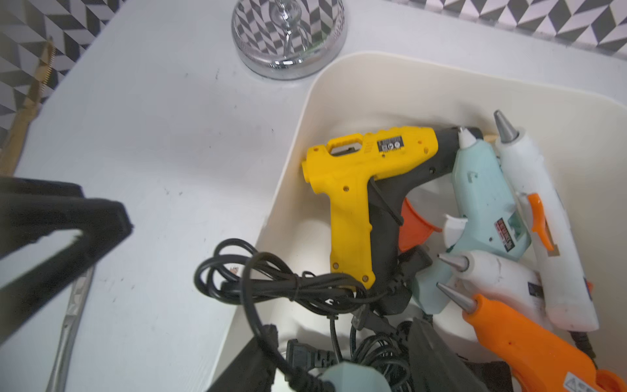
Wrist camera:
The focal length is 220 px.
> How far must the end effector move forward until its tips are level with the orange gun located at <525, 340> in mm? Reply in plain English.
The axial distance from the jaws to the orange gun located at <525, 340> is 21 millimeters.
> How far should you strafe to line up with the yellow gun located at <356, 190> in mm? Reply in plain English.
The left/right displacement of the yellow gun located at <356, 190> relative to the tool tip is 23 millimeters right.
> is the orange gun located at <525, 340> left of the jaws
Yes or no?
no
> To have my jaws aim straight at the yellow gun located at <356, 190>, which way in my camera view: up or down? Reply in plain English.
The gripper, to aim squarely at the yellow gun located at <356, 190>, must move in the image up.
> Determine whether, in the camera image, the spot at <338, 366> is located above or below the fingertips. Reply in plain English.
The spot at <338, 366> appears below the fingertips in the camera image.
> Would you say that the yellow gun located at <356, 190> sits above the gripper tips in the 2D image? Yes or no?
Yes.
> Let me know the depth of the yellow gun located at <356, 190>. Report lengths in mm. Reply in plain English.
The camera sees the yellow gun located at <356, 190> at a depth of 167 millimeters.
